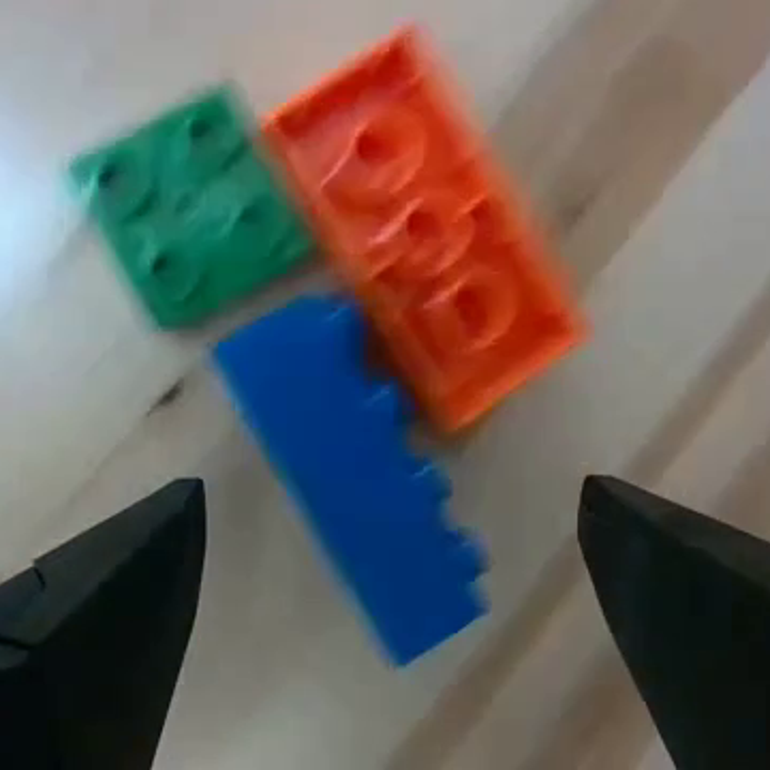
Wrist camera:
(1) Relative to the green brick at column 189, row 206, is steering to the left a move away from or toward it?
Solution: Toward.
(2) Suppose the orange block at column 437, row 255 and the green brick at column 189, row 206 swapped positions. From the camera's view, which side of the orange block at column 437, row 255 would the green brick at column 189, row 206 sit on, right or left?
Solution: Right.
